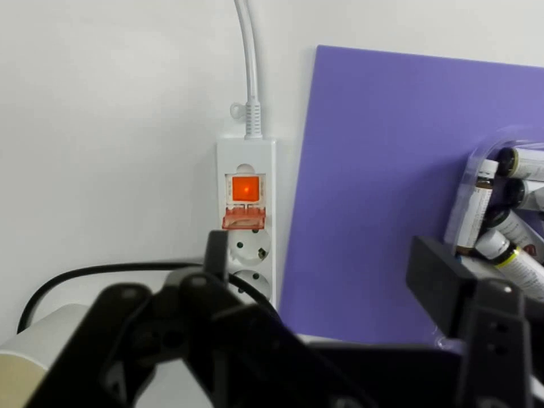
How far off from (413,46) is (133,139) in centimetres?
24.9

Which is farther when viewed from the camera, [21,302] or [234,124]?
[21,302]

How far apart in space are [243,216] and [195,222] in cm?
6.4

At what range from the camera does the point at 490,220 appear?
35.2cm

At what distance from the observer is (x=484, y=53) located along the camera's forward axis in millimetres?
347

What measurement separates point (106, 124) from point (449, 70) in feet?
0.96

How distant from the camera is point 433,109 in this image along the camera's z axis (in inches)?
14.01

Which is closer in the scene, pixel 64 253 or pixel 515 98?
pixel 515 98

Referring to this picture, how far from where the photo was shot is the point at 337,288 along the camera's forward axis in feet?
1.29

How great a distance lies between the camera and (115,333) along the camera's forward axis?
3.69 inches

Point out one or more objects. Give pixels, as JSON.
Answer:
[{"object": "clear red cover", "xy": [244, 220]}]

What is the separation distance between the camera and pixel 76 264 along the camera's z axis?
39.0 cm

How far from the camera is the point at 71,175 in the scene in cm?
37.2

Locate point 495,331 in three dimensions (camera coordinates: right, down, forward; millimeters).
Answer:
(50, 29, 96)

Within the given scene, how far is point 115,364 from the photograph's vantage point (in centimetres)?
8.5

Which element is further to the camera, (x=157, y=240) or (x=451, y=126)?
(x=157, y=240)

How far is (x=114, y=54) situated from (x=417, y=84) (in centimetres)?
25.6

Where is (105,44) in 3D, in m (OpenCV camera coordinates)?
(-0.143, -0.137, 0.348)
